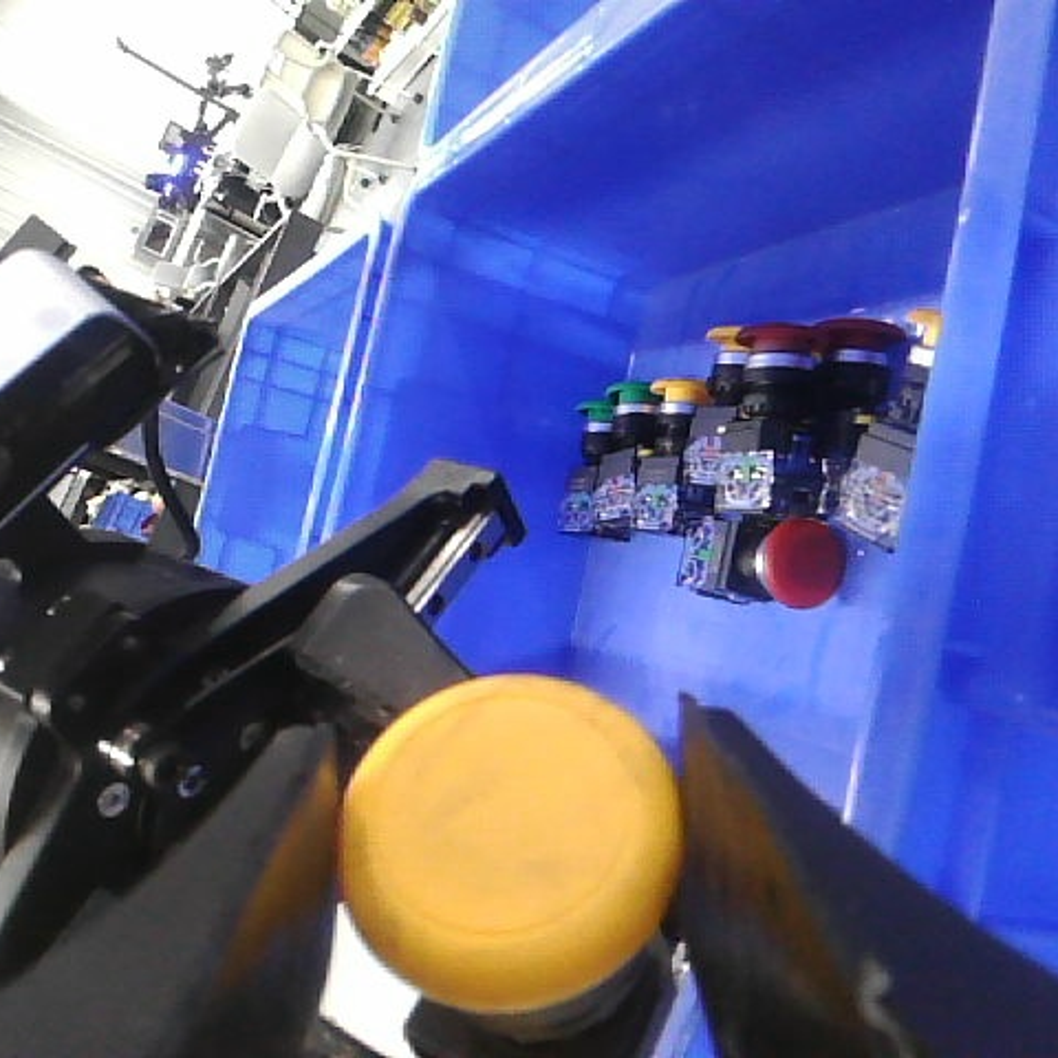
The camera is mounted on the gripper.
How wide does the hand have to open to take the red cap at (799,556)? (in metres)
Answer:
0.035 m
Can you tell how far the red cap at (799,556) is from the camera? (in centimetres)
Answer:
44.9 cm
